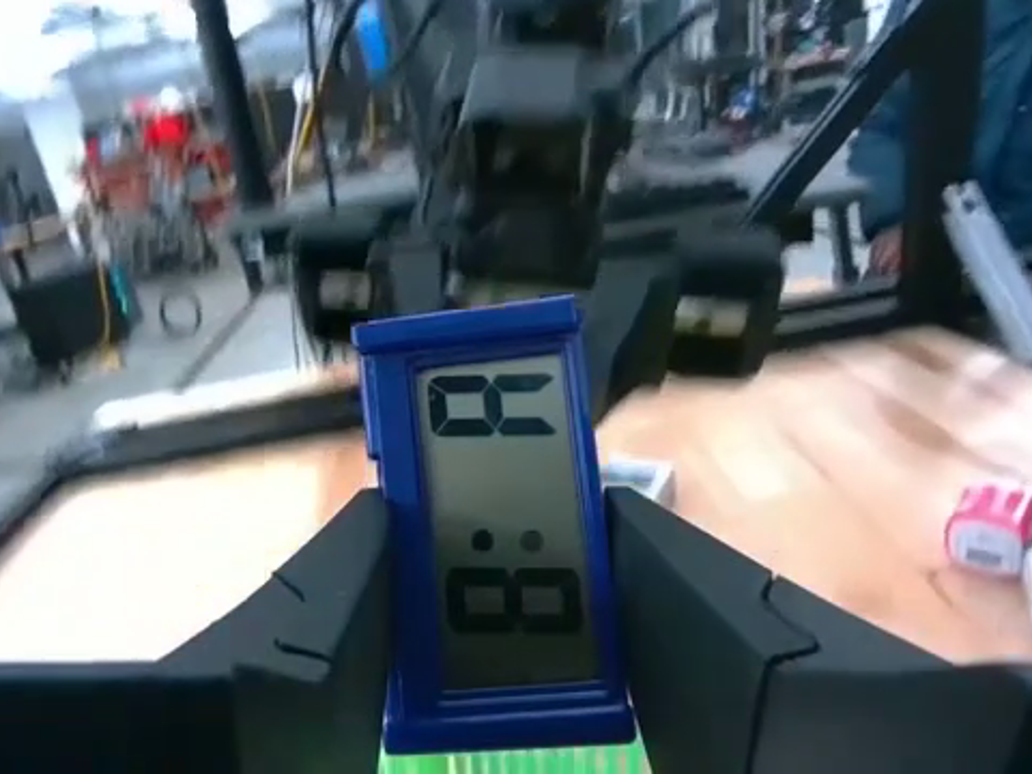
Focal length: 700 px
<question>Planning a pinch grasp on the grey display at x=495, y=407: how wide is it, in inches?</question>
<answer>Something like 0.8 inches.</answer>
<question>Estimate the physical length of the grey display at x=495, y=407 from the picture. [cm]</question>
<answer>Estimated 4.2 centimeters.</answer>
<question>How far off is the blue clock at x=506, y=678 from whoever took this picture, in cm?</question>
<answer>Around 9.0 centimeters.</answer>
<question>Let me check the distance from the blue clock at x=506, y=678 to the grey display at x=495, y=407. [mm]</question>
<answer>My estimate is 35 millimeters.</answer>
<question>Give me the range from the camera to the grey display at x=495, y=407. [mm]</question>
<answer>It's about 95 millimeters away.</answer>
